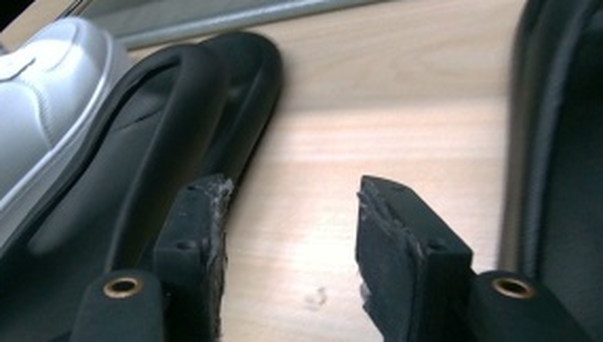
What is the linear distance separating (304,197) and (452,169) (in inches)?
2.42

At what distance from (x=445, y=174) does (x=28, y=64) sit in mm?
246

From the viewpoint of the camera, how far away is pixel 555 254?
5.60 inches

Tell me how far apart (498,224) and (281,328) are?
0.085 meters

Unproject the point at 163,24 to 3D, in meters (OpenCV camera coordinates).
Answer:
(-0.116, -0.122, 0.375)

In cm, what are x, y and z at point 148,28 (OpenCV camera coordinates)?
(-13.1, -12.2, 38.3)

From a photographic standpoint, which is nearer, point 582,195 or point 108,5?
point 582,195

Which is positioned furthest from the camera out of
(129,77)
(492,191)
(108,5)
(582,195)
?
(108,5)

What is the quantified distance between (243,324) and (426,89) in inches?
5.39

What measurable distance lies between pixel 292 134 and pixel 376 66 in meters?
0.059

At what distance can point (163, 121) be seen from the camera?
0.180 metres

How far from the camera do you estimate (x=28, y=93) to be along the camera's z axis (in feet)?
0.816

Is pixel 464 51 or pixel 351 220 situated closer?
pixel 351 220

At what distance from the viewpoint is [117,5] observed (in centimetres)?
46.2

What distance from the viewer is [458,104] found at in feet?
0.694

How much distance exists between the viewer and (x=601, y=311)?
0.360 feet

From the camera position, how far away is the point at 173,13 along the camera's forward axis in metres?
0.388

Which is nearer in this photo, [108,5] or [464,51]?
[464,51]

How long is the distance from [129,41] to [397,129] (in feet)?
0.874

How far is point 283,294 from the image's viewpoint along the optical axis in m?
0.175

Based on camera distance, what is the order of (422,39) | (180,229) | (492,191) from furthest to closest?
(422,39)
(492,191)
(180,229)

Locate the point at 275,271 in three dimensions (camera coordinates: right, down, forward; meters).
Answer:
(-0.011, 0.040, 0.183)

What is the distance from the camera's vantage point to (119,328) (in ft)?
0.191
